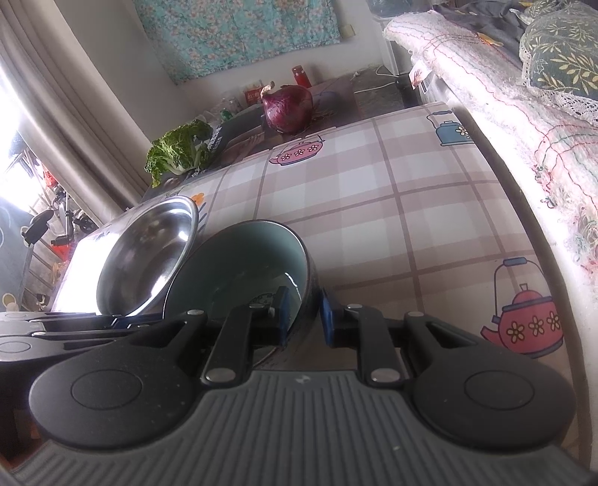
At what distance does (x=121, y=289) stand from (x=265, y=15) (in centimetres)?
177.0

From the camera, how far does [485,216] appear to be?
0.622 feet

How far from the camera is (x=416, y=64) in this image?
37.7 cm

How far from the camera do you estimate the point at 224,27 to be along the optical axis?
1.415 meters

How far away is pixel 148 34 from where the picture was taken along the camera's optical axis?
1.380m

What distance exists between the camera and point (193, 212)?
0.262m

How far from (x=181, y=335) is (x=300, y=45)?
1882 millimetres

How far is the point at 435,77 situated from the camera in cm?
34.6

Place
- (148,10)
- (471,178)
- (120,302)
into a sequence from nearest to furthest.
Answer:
(471,178) < (120,302) < (148,10)

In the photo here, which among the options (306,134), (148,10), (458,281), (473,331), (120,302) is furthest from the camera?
(148,10)

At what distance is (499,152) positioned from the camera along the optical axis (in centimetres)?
21.8

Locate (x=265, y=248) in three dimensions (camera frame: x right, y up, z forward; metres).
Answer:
(-0.025, -0.014, 0.185)

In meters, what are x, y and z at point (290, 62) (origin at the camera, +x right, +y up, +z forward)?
(-0.088, 1.089, 1.634)

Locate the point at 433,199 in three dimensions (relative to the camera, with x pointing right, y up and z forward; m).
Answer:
(0.110, 0.024, 0.218)

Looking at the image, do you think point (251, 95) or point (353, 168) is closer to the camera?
point (353, 168)

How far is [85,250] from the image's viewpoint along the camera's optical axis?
47.2 cm

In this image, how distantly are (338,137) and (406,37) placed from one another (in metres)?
0.254

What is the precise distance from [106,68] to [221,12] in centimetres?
79.1

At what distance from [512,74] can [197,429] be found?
0.349 metres

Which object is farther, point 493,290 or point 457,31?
point 457,31

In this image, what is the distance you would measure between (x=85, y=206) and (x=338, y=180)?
1.681 meters

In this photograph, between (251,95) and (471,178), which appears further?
(251,95)

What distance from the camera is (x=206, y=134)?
0.572 m
